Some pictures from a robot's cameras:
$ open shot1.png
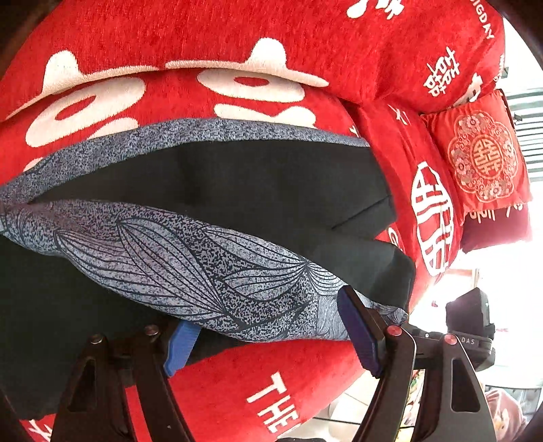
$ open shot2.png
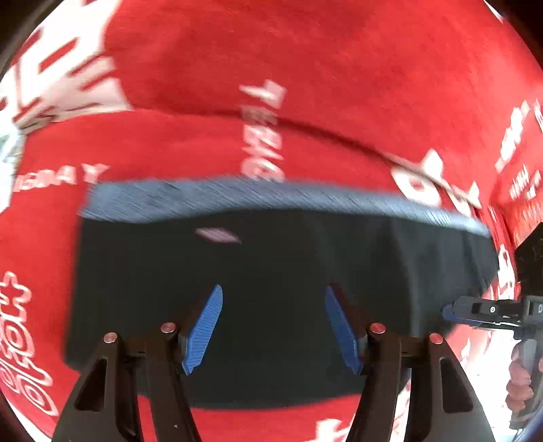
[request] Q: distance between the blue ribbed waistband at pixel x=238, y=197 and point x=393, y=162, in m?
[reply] 0.257 metres.
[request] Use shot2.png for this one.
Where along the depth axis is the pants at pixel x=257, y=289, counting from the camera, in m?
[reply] 0.154 metres.
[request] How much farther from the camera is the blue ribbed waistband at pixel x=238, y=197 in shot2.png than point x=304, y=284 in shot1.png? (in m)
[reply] 0.030 metres.
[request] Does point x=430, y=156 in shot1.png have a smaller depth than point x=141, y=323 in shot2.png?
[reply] No.
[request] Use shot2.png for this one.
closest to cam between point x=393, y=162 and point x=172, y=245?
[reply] Point x=172, y=245.
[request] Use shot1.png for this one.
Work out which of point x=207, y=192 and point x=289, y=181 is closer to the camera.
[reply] Point x=207, y=192.
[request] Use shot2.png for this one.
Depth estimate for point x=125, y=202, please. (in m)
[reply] 0.157 metres.
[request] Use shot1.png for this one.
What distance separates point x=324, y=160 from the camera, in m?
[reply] 0.203 metres.
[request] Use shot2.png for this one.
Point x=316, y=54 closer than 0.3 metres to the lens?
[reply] Yes.
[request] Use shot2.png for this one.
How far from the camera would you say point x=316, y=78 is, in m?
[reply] 0.179 metres.
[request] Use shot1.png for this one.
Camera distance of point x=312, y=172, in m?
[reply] 0.191 metres.
